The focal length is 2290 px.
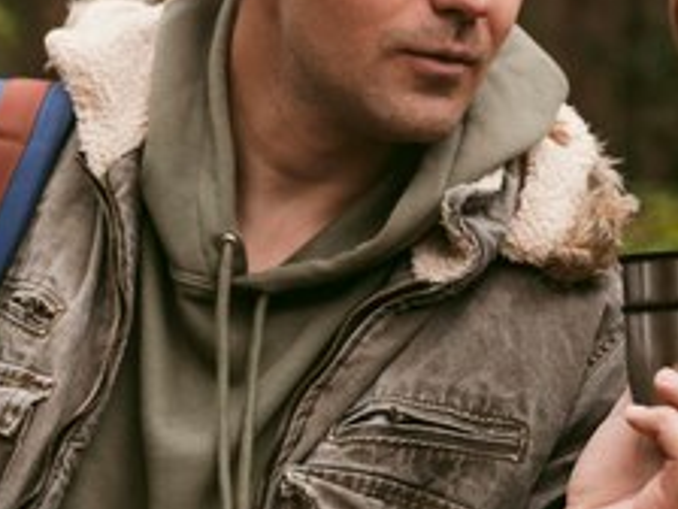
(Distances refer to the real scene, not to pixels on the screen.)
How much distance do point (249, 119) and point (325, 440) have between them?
0.55 metres

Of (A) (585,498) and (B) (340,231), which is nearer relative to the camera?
(A) (585,498)

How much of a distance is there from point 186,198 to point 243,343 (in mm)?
217

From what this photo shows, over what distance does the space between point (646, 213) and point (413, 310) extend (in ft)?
20.3

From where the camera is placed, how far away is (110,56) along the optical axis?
10.5ft

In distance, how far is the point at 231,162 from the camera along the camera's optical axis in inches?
124

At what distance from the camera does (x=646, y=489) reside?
2356 mm

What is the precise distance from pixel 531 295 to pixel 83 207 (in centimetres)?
62

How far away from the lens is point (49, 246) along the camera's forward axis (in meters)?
3.07

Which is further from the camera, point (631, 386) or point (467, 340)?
point (467, 340)

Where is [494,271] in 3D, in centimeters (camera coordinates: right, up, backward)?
(21, -2, -301)

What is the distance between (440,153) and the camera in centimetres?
302

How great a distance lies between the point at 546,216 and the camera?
299 centimetres

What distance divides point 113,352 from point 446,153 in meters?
0.51

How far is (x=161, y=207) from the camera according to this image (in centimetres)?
306

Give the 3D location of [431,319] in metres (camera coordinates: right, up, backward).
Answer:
(0.12, -0.08, -2.98)

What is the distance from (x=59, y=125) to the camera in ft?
10.3

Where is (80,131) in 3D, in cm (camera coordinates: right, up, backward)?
(-35, 17, -313)

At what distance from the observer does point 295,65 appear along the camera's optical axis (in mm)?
3155

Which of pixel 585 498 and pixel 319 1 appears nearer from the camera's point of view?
pixel 585 498

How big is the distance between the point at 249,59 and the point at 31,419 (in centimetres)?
64
